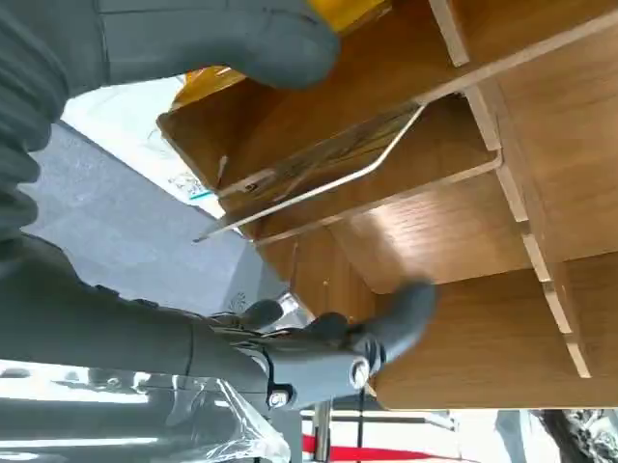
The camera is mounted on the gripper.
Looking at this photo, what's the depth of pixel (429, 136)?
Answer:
Approx. 135 millimeters.
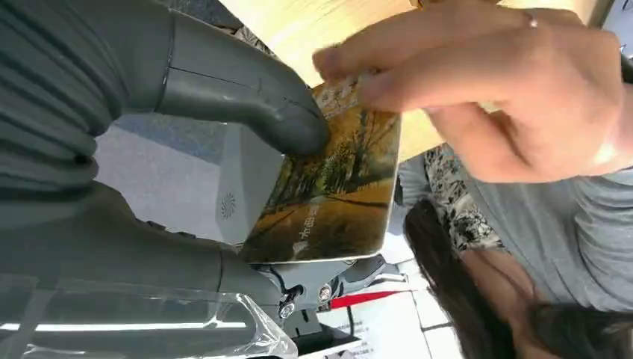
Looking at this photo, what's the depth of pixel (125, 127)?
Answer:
Approx. 1369 millimeters.
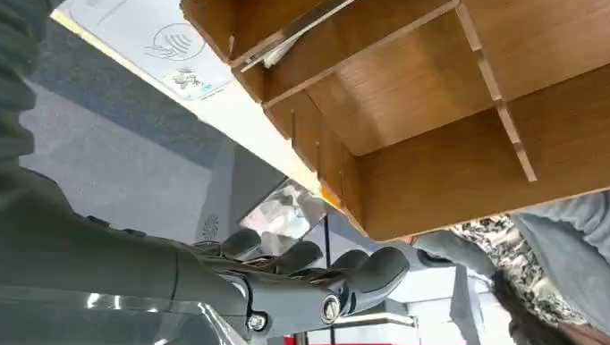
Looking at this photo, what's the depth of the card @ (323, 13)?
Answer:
Approx. 157 millimeters.
